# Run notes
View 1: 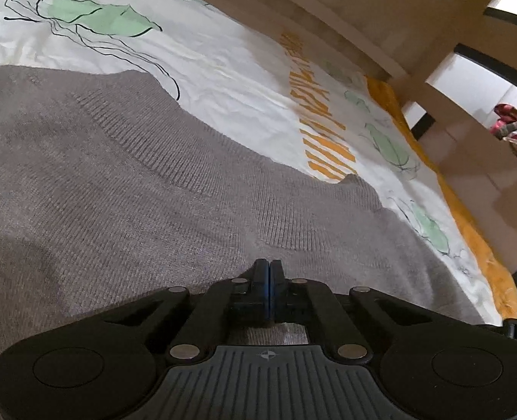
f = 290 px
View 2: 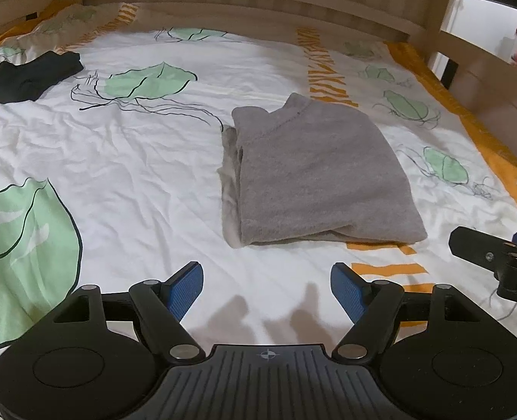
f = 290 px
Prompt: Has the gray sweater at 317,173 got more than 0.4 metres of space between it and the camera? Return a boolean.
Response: False

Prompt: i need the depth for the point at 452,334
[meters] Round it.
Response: About 0.06 metres.

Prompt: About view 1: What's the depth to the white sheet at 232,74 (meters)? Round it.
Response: About 0.39 metres.

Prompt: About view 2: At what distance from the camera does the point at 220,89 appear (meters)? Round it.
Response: About 0.54 metres.

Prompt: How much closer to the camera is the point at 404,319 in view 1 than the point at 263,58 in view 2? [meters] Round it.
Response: 0.64 metres.

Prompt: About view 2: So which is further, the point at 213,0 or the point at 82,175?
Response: The point at 213,0.

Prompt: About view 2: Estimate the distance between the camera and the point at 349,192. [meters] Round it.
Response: About 0.29 metres.

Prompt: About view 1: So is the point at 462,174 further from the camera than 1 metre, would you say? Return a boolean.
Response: False

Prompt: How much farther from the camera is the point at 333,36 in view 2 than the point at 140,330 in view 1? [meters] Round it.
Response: 0.96 metres.

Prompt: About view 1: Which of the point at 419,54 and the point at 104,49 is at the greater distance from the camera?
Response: The point at 419,54.

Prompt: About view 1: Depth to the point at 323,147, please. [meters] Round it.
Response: About 0.38 metres.

